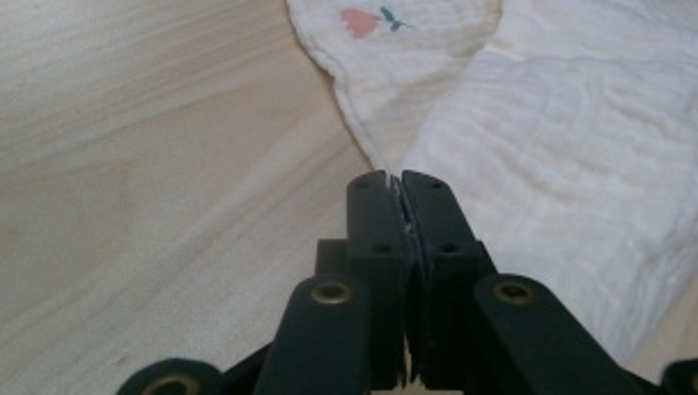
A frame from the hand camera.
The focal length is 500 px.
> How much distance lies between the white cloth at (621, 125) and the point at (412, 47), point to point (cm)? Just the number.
8.1
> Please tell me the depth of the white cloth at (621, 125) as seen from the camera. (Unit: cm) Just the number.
17.6
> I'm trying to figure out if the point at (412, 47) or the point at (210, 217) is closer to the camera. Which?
point at (210, 217)
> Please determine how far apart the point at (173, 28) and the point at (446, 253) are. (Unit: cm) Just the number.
13.6
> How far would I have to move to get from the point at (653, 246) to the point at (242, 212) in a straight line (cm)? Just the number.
12.1
